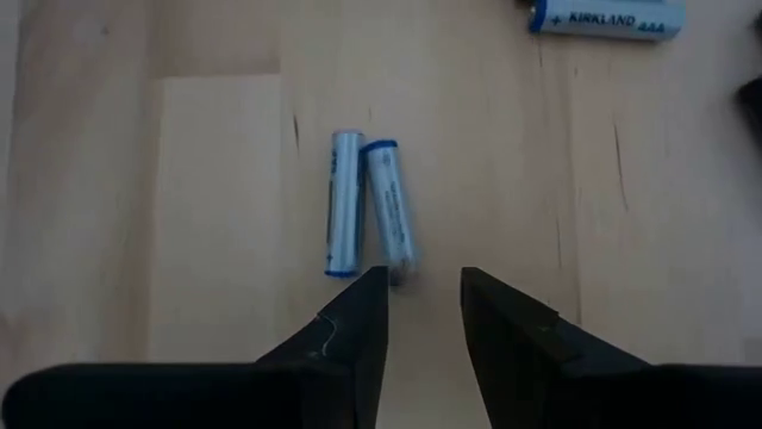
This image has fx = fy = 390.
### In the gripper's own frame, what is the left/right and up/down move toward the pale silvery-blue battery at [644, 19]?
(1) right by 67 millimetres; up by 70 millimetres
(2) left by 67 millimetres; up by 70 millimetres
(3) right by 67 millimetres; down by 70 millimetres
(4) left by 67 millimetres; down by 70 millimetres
1

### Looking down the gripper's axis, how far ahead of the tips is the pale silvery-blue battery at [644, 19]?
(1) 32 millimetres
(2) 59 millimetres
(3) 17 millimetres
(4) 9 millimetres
1

